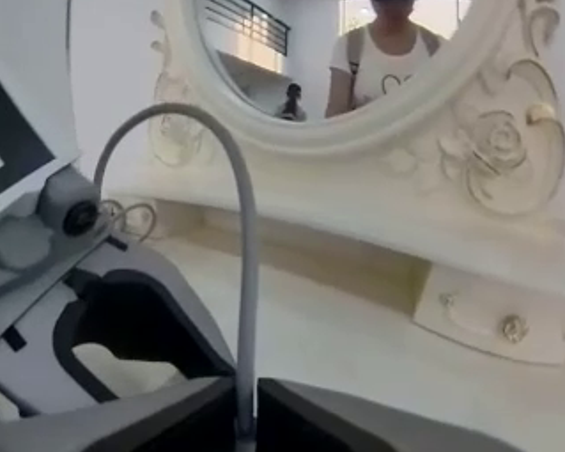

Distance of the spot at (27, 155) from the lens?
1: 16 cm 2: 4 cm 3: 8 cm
3
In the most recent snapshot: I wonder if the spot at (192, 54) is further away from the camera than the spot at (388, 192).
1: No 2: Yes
2
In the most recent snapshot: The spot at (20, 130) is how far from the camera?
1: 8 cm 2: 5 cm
1
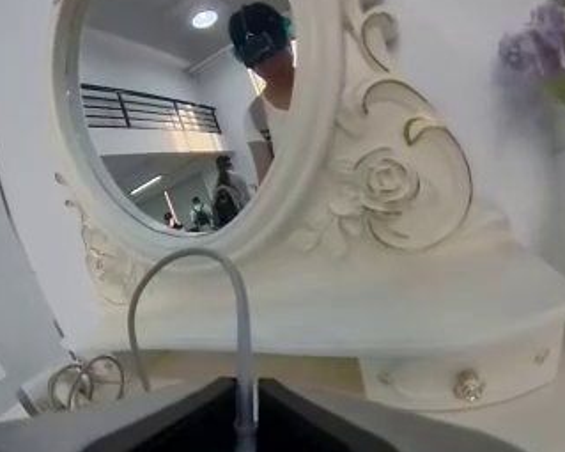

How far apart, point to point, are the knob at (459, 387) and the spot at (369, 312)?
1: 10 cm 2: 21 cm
1
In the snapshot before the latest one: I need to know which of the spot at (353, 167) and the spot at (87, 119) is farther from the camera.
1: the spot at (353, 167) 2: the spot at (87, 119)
2
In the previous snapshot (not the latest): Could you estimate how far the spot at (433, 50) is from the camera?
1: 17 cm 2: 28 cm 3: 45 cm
2
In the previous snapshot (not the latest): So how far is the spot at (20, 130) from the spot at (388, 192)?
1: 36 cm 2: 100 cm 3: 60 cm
1
